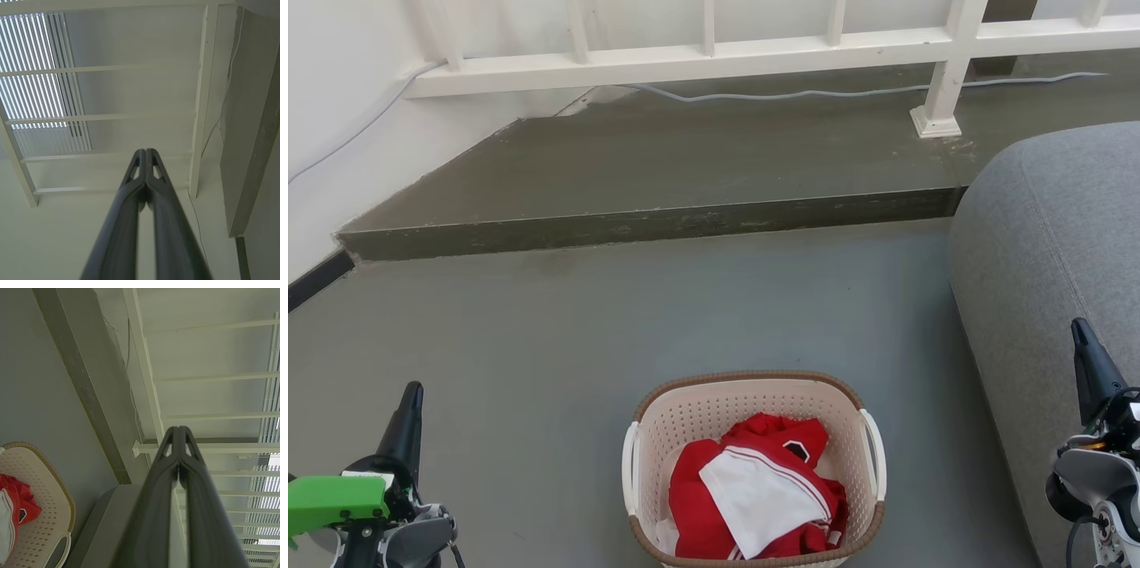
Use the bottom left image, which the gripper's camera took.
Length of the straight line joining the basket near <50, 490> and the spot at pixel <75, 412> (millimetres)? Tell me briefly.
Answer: Straight-line distance, the basket near <50, 490> to the spot at pixel <75, 412>: 303 mm.
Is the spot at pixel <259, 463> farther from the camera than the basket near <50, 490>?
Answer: Yes
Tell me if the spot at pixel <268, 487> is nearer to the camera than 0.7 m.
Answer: No
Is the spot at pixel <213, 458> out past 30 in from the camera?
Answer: Yes
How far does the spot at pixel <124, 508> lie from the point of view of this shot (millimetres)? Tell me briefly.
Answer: The estimated depth of the spot at pixel <124, 508> from the camera is 667 mm.
